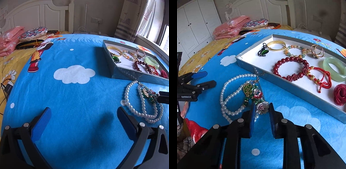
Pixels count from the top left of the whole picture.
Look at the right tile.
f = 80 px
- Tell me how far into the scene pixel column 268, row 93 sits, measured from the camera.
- ~14.6 centimeters
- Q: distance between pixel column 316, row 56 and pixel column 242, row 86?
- ~20.2 centimeters
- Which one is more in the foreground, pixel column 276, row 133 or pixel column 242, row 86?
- pixel column 276, row 133
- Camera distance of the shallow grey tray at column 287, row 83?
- ~12.0 centimeters
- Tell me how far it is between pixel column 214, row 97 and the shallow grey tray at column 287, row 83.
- ~16.4 centimeters
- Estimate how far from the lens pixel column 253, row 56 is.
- ~22.3 centimeters
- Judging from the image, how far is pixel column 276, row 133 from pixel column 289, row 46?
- ~23.2 centimeters
